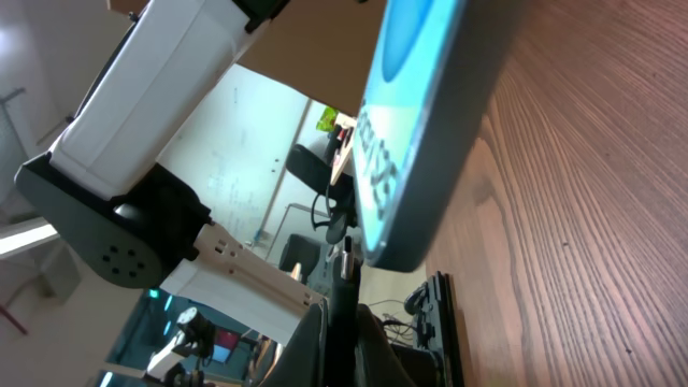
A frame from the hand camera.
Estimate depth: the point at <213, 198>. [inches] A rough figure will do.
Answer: 127
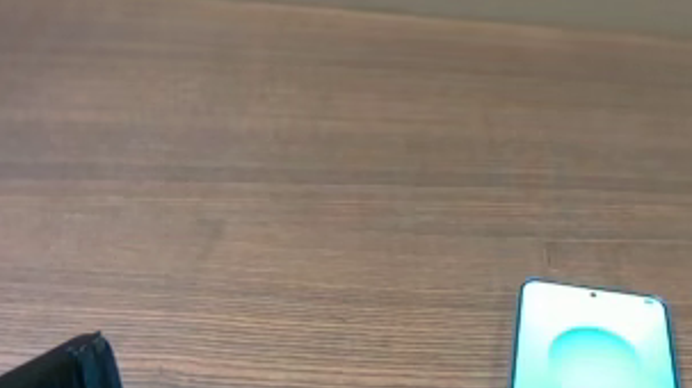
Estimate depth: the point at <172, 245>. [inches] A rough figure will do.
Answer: 15
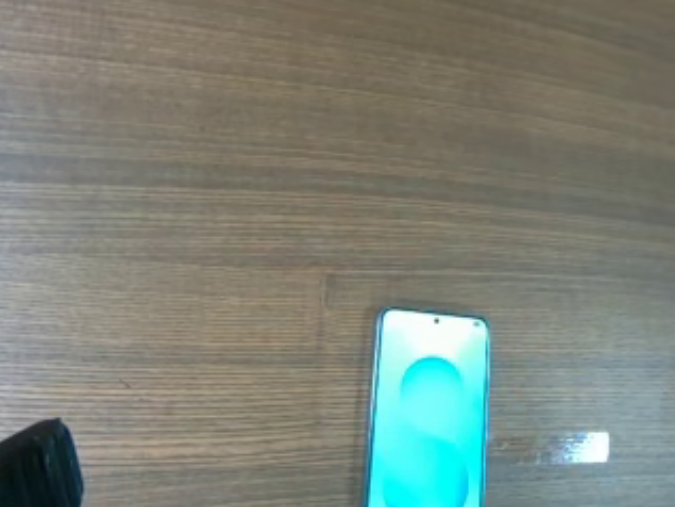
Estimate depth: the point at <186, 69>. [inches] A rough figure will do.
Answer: 15
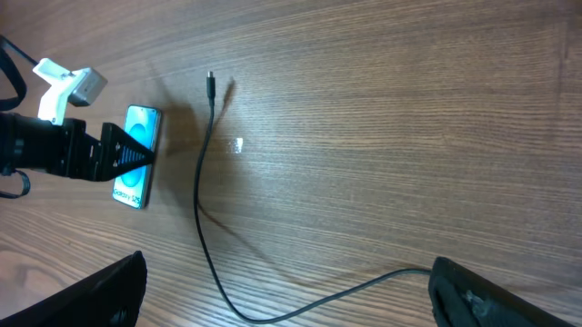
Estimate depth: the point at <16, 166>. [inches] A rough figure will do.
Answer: 12
